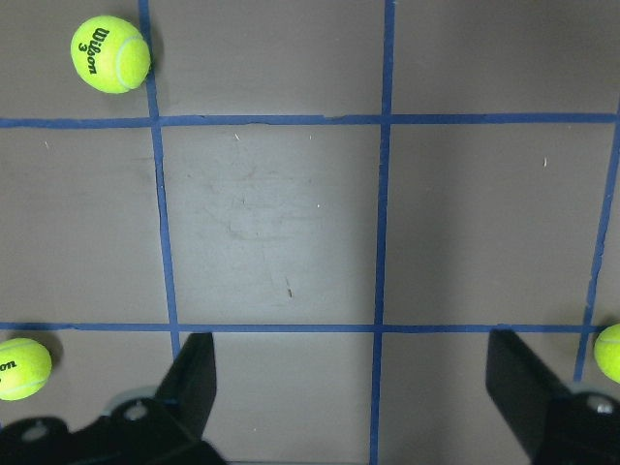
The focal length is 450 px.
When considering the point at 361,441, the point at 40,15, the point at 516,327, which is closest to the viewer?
the point at 40,15

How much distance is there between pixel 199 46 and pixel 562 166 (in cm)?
39.0

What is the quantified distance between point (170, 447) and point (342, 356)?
46.6cm

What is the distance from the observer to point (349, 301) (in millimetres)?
515

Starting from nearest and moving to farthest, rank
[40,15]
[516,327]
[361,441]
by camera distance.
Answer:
[40,15] < [516,327] < [361,441]

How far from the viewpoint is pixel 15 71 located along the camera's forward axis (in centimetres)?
45.5

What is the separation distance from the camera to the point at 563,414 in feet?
0.335

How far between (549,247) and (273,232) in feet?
0.989

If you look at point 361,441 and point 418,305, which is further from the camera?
point 361,441

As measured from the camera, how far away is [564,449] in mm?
79

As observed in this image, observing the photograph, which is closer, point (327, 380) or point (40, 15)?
point (40, 15)

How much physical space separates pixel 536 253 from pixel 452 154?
14.6 cm

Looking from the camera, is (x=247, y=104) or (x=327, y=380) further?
(x=327, y=380)

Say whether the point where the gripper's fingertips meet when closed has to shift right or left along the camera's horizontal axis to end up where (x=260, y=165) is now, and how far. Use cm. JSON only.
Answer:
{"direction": "left", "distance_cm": 7.2}

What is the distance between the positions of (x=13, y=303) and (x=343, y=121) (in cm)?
43.1

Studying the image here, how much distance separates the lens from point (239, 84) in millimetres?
455

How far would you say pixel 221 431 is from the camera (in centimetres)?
56.4

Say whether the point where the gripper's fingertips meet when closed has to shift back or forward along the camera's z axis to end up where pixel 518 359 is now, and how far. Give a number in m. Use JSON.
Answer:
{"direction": "back", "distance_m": 0.037}

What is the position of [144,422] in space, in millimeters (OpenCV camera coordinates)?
(-37, 41, 96)

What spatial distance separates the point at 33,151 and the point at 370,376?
0.448 m

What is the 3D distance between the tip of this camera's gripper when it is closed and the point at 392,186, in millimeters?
338

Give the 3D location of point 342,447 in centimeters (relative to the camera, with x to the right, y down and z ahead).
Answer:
(3.0, 27.1, 56.6)

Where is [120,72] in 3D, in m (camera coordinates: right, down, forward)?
(-0.177, -0.143, 0.406)

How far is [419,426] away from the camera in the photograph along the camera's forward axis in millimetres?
556

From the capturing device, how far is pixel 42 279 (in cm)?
51.4

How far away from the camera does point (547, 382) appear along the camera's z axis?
0.111 m

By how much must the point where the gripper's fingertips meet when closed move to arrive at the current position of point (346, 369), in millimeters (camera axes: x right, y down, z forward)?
(22, 126, 378)
